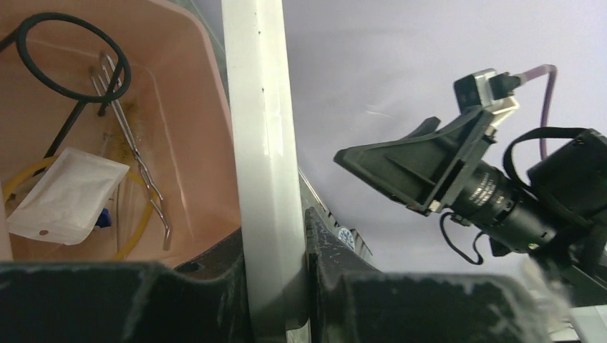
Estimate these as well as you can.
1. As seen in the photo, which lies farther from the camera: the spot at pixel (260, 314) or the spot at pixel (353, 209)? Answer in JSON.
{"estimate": "spot at pixel (353, 209)"}
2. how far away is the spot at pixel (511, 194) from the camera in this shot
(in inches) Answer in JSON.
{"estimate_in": 10.8}
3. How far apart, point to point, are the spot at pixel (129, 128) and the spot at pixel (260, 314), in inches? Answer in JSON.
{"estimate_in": 14.1}
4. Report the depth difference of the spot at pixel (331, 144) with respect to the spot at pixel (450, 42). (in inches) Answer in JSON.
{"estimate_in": 7.1}
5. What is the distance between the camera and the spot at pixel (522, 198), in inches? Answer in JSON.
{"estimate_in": 10.7}
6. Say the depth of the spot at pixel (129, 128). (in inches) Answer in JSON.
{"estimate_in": 14.5}
